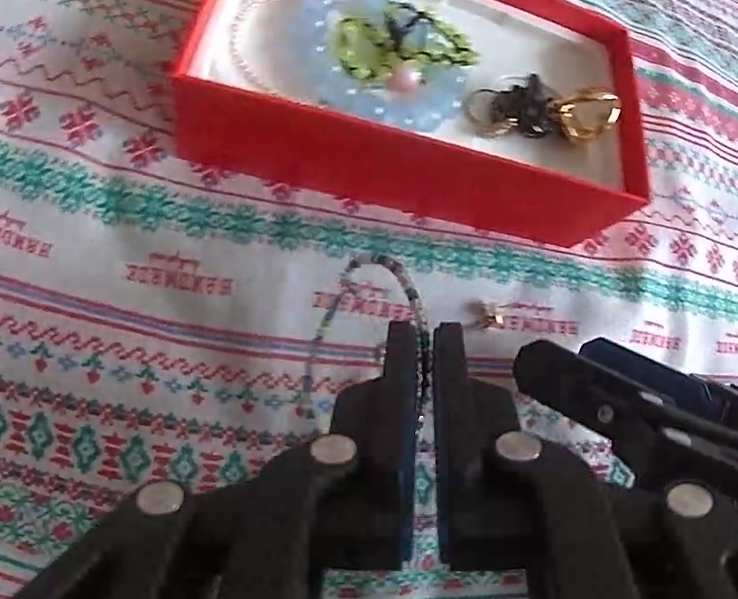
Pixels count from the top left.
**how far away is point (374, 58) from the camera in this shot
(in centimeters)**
about 19.1 cm

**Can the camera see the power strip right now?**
no

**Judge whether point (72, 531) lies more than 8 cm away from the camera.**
yes

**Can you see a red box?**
yes

